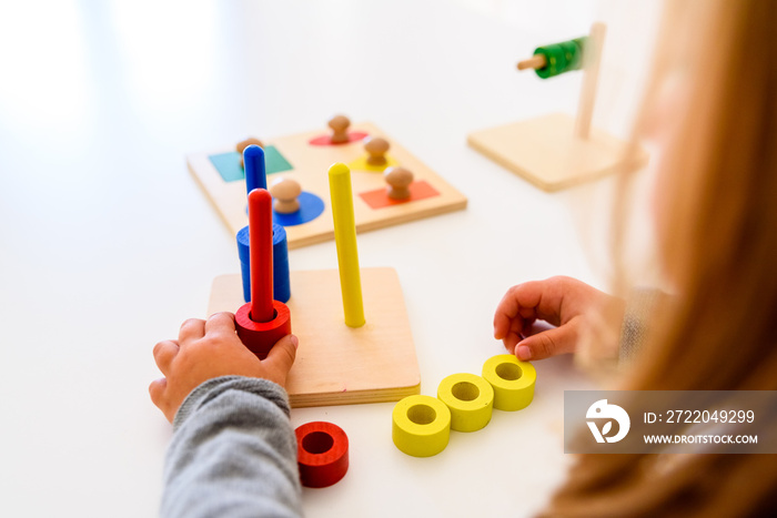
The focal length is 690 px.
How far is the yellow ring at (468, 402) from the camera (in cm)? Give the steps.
Endpoints: (465, 373), (465, 432)
True size ≈ 5.1 cm
Size in the image = 432 - 373 = 59 px
Depth = focal length · true size / size in the image = 690 · 5.1 / 59 = 59.6 cm
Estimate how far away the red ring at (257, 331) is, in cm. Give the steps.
Endpoints: (277, 300), (259, 359)
True size ≈ 5.4 cm
Size in the image = √((277 - 259)² + (359 - 300)²) = 62 px
Depth = focal length · true size / size in the image = 690 · 5.4 / 62 = 60.1 cm
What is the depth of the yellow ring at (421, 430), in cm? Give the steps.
Endpoints: (421, 394), (421, 457)
True size ≈ 5.1 cm
Size in the image = 457 - 394 = 63 px
Depth = focal length · true size / size in the image = 690 · 5.1 / 63 = 55.9 cm
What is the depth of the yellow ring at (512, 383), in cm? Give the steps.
Endpoints: (509, 354), (509, 411)
True size ≈ 5.1 cm
Size in the image = 411 - 354 = 57 px
Depth = focal length · true size / size in the image = 690 · 5.1 / 57 = 61.7 cm
